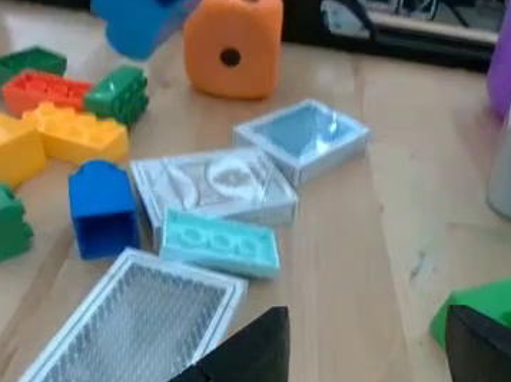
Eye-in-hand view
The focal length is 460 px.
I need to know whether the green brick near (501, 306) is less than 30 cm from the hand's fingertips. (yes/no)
Yes
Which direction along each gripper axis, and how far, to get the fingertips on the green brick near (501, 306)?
8.2 cm right; 5.9 cm down; 11.6 cm forward
